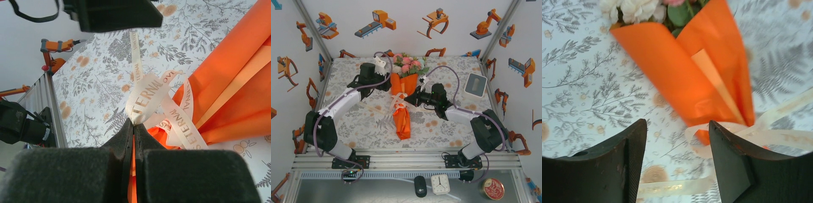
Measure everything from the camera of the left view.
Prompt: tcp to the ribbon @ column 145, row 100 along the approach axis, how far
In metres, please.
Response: 0.006 m along the approach axis.

